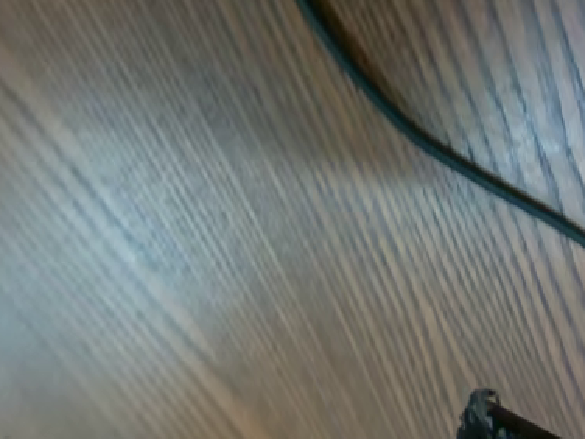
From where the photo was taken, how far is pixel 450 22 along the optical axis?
0.15m

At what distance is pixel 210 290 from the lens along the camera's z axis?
0.21 metres

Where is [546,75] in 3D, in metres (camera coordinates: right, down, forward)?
(0.072, -0.041, 0.159)

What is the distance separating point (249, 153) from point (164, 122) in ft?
0.11

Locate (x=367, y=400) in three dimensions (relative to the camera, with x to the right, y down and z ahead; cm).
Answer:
(3.2, 7.8, 22.1)

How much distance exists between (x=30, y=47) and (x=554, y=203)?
184 millimetres

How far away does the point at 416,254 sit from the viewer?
188 mm

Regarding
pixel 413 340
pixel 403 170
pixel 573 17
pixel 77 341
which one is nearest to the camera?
pixel 573 17

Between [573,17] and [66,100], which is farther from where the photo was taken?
[66,100]

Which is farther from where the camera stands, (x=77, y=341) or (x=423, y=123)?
(x=77, y=341)

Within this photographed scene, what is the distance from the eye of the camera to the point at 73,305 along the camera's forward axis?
22.0 cm

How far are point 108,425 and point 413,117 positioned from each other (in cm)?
21.3

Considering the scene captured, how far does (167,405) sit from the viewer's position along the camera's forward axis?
24.0cm

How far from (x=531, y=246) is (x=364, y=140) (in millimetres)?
67

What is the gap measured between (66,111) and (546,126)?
16.0 cm

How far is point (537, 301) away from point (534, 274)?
0.01 m

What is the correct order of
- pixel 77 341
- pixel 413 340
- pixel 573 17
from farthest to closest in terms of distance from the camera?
pixel 77 341, pixel 413 340, pixel 573 17

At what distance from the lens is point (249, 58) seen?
16.5cm

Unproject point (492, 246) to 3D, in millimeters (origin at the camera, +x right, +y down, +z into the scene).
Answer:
(67, 10, 184)

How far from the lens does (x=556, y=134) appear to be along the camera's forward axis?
0.17 metres

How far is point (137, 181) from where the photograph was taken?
0.19 m

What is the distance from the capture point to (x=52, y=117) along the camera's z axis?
0.594 feet

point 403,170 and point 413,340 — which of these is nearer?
point 403,170
